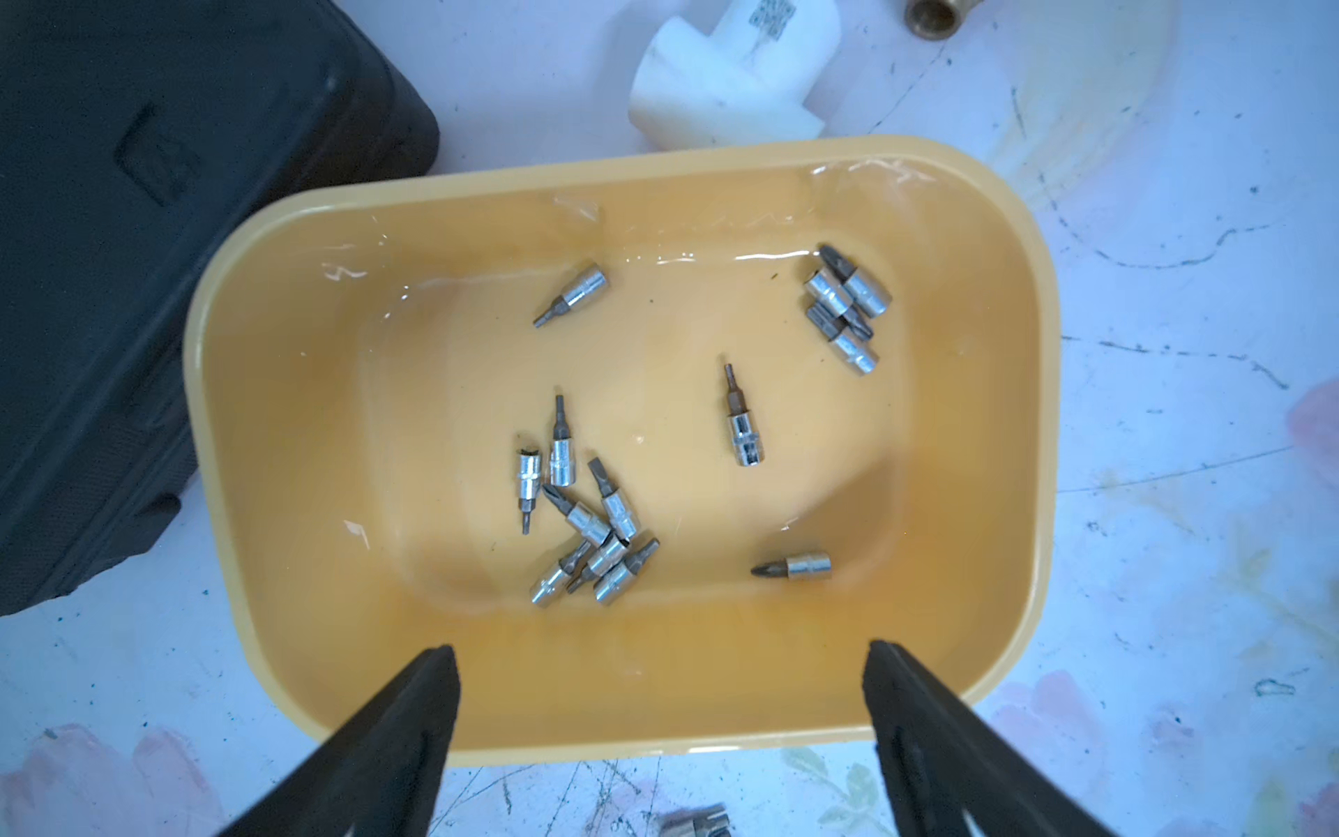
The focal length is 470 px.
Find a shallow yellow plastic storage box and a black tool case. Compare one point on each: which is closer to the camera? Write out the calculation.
Shallow yellow plastic storage box: at (374, 373), depth ≈ 19.0 cm
Black tool case: at (178, 111), depth ≈ 12.5 cm
Comparison: 12.5 < 19.0
Closer to the camera: black tool case
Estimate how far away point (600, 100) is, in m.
0.182
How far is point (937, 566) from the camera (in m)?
0.174
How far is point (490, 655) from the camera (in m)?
0.185
